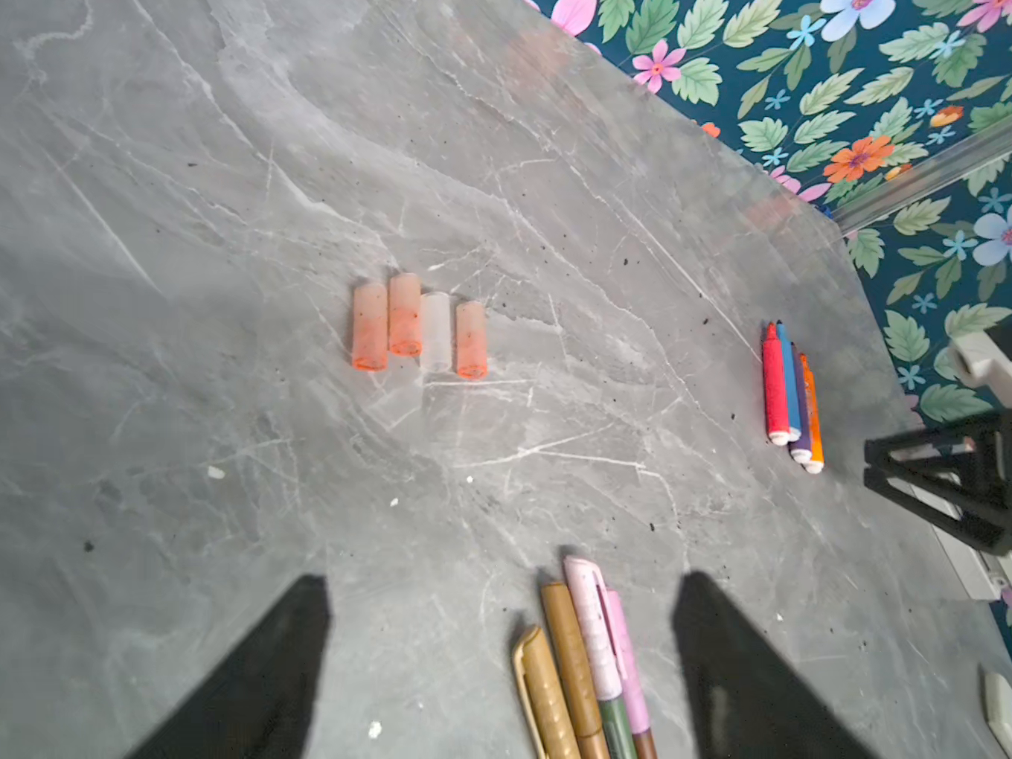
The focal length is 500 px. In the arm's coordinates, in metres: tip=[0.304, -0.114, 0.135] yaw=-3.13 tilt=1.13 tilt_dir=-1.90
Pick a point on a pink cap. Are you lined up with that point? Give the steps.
Pink cap: pixel (633, 695)
Going straight down, the gripper lands at: (303, 632)
Gap right in the image ≈ 0.155 m
Gap up in the image ≈ -0.024 m
Image right, in the arm's axes = (cos(yaw), sin(yaw)) = (cos(-3.13), sin(-3.13)) = (-1.000, -0.012)
Image up, in the arm's axes = (-sin(yaw), cos(yaw)) = (0.012, -1.000)
Move = gap right × image right + gap up × image up = 0.155 × (-1.000, -0.012) + (-0.024) × (0.012, -1.000) = (-0.155, 0.022) m
New position = tip + move = (0.304, -0.114) + (-0.155, 0.022) = (0.149, -0.092) m
Distance to move = √((-0.155)² + 0.022²) = 0.157 m
Lined up (within 0.02 m)? 0.157 ≥ 0.02, so no
